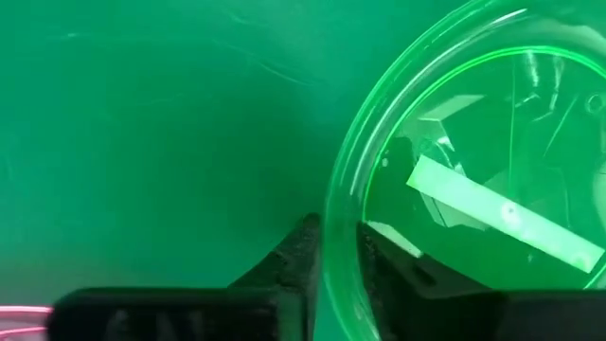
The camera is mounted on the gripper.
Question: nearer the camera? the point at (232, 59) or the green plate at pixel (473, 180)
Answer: It's the point at (232, 59).

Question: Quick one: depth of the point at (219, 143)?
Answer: Around 10.2 cm.

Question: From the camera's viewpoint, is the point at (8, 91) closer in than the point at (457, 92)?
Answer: Yes.

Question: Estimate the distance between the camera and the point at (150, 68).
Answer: 9.3 cm.

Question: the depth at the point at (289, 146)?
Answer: It's about 10.5 cm away.

